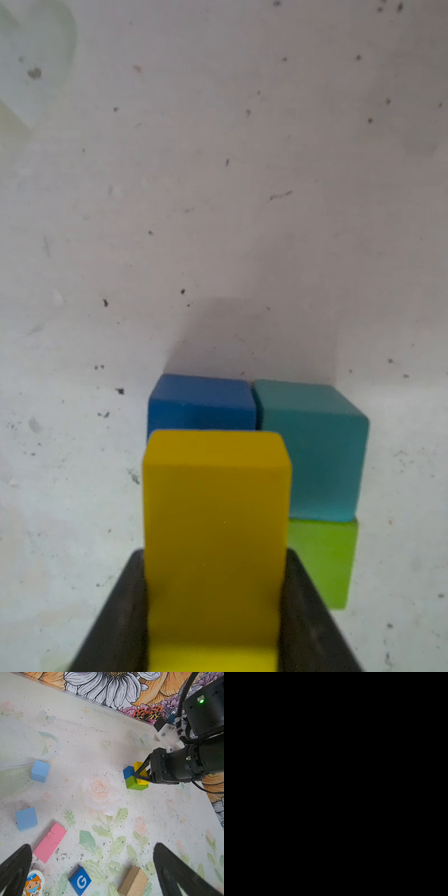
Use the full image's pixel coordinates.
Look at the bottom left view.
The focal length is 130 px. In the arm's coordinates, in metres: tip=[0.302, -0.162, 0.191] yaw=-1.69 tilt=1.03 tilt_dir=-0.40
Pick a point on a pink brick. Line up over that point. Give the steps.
Pink brick: at (50, 842)
Going straight down, the gripper lands at: (52, 854)
Offset right in the picture: about -0.010 m
Offset up in the picture: about 0.017 m
Picture right, in the arm's axes = (cos(yaw), sin(yaw)) = (cos(-1.69), sin(-1.69)) = (-0.119, -0.993)
Picture up, in the arm's axes = (-sin(yaw), cos(yaw)) = (0.993, -0.119)
Move = offset right * picture right + offset up * picture up = -0.010 * (-0.119, -0.993) + 0.017 * (0.993, -0.119) = (0.018, 0.008) m
Goal = tip + move = (0.302, -0.162) + (0.018, 0.008) = (0.320, -0.154) m
Length of the move = sqrt(0.018^2 + 0.008^2) = 0.01970 m
Lined up before the move (within 0.02 m)? 0.01970 < 0.02, so yes
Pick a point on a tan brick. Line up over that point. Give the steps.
Tan brick: at (133, 881)
Going straight down, the gripper lands at: (52, 854)
Offset right in the picture: about 0.158 m
Offset up in the picture: about -0.049 m
Picture right, in the arm's axes = (cos(yaw), sin(yaw)) = (cos(-1.69), sin(-1.69)) = (-0.119, -0.993)
Picture up, in the arm's axes = (-sin(yaw), cos(yaw)) = (0.993, -0.119)
Move = offset right * picture right + offset up * picture up = 0.158 * (-0.119, -0.993) + (-0.049) * (0.993, -0.119) = (-0.067, -0.151) m
Goal = tip + move = (0.302, -0.162) + (-0.067, -0.151) = (0.235, -0.313) m
Length of the move = sqrt((-0.067)^2 + (-0.151)^2) = 0.165 m
Lined up before the move (within 0.02 m)? 0.165 >= 0.02, so no
